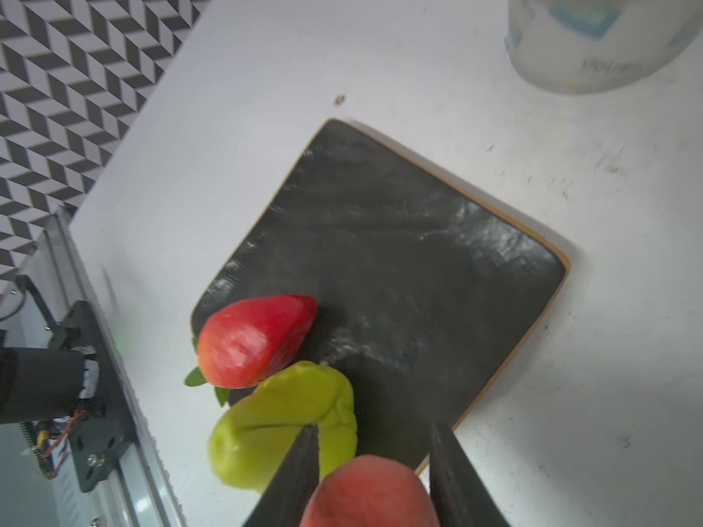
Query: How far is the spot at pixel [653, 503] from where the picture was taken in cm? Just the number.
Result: 11.9
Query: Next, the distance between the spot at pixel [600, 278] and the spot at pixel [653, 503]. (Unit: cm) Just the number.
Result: 9.2
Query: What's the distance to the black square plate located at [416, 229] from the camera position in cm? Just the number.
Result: 19.0
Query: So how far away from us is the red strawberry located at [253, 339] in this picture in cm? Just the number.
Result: 16.5
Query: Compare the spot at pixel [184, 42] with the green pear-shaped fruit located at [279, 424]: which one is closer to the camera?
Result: green pear-shaped fruit located at [279, 424]
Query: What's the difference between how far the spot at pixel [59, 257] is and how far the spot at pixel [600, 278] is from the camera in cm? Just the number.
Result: 26.1
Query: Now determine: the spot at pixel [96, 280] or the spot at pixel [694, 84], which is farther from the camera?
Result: spot at pixel [96, 280]
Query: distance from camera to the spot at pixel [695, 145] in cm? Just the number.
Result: 14.5
